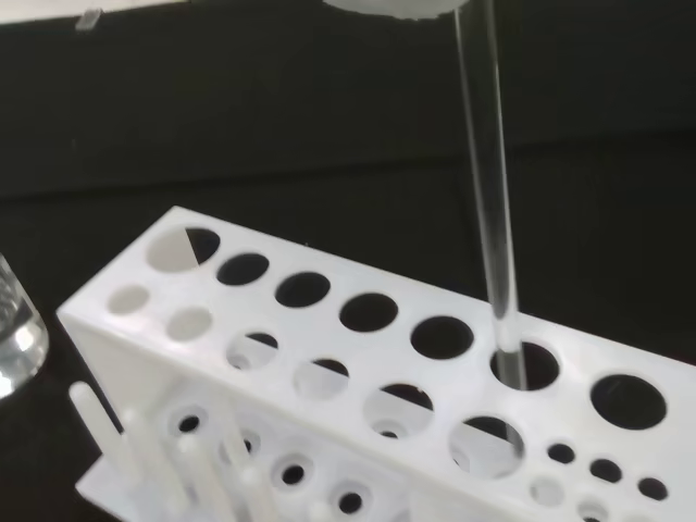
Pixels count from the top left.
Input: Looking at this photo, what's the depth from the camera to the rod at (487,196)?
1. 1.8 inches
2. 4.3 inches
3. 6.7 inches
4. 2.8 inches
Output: 3
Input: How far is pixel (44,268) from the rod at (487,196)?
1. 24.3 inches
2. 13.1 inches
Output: 2
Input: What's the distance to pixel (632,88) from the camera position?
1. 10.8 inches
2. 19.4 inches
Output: 2
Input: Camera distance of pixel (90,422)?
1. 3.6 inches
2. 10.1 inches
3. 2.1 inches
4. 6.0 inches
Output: 2
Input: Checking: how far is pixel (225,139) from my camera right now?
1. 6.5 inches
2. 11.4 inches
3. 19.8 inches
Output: 3
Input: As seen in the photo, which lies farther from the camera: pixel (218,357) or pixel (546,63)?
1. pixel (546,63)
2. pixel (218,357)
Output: 1
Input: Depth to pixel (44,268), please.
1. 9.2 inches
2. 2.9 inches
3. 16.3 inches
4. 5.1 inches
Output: 3
